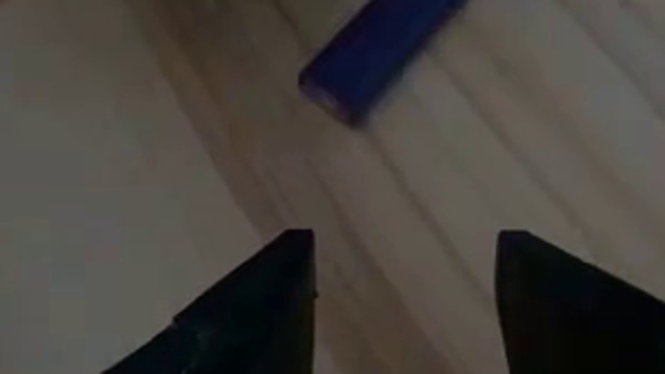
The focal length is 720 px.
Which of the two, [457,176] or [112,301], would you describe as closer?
[112,301]

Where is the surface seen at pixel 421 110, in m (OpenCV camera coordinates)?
(0.031, -0.027, 0.252)

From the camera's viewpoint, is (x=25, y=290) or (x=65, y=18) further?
(x=65, y=18)

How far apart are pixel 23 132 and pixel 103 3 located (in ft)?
0.18

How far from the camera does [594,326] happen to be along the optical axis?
7.3cm

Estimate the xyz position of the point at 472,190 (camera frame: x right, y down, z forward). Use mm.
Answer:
(47, 1, 242)

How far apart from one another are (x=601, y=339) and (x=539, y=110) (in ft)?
0.64

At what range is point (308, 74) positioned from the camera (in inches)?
9.58

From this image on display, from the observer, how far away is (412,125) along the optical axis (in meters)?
0.25

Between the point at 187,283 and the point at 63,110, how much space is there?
76mm

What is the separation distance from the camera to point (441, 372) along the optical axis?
221mm

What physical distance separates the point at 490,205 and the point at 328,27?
87mm

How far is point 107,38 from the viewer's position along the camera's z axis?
0.26 meters

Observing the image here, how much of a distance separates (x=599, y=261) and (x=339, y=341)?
0.291 ft

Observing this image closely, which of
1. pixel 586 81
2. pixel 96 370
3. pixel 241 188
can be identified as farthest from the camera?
pixel 586 81

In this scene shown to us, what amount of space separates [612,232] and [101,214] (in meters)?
0.17

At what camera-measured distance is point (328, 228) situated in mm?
235

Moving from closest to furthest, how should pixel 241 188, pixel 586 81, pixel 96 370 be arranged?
1. pixel 96 370
2. pixel 241 188
3. pixel 586 81

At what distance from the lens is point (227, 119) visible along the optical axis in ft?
0.81

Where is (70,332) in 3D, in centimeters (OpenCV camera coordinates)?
(-7.8, 4.3, 22.0)

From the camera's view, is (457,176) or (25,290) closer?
(25,290)

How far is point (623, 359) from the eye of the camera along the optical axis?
0.224 ft

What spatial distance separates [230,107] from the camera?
249 mm
